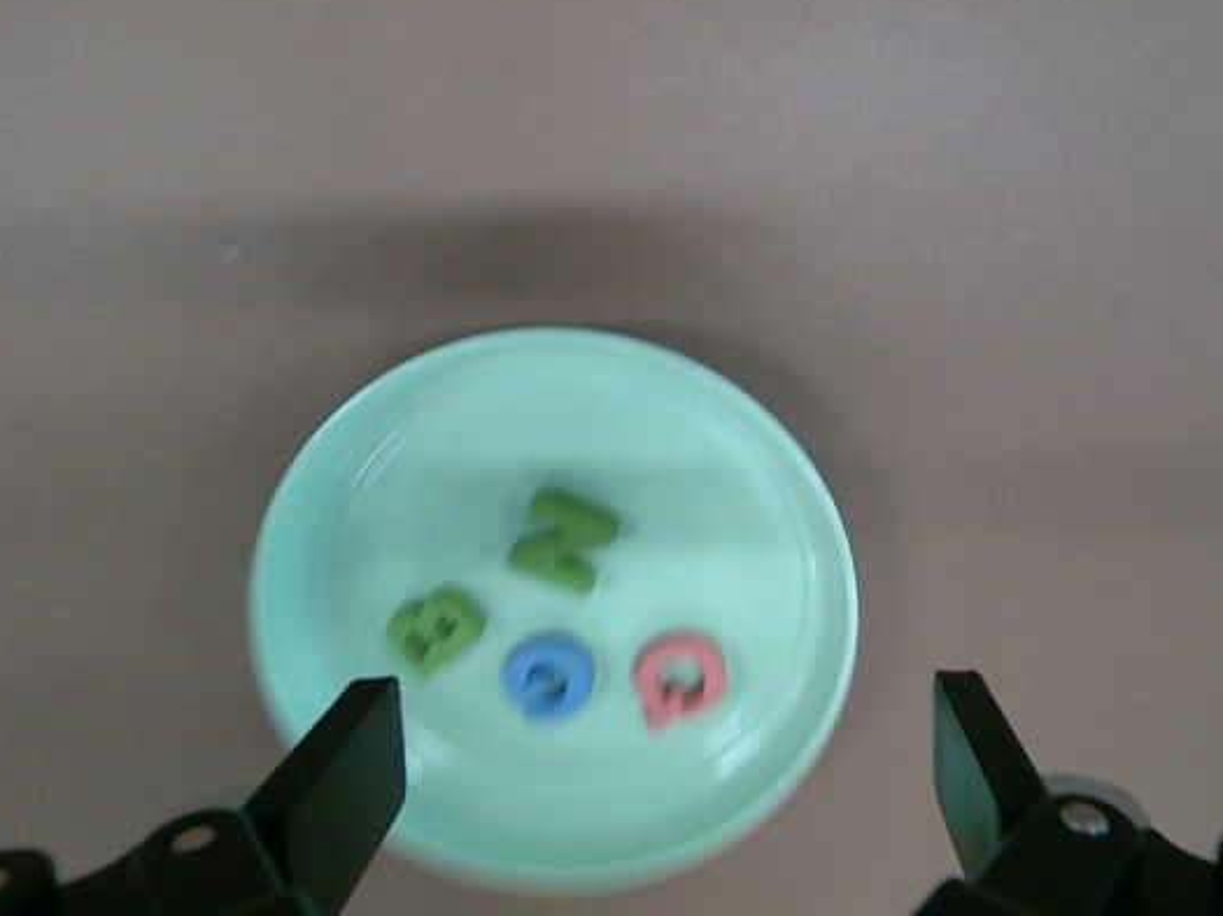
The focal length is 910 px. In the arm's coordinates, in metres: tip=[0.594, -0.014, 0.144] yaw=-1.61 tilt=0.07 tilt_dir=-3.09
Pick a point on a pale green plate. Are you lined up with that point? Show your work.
Pale green plate: at (443, 453)
Going straight down, the gripper lands at: (688, 456)
Error right in the picture ~ -0.083 m
Error up in the picture ~ 0.003 m
Picture right, in the arm's axes = (cos(yaw), sin(yaw)) = (cos(-1.61), sin(-1.61)) = (-0.039, -0.999)
Picture up, in the arm's axes = (-sin(yaw), cos(yaw)) = (0.999, -0.039)
Move = error right * picture right + error up * picture up = -0.083 * (-0.039, -0.999) + 0.003 * (0.999, -0.039) = (0.006, 0.083) m
Target = tip + move = (0.594, -0.014) + (0.006, 0.083) = (0.600, 0.069) m
Distance to move = sqrt(0.006**2 + 0.083**2) = 0.083 m
Lined up (within 0.02 m)? 0.083 >= 0.02, so no
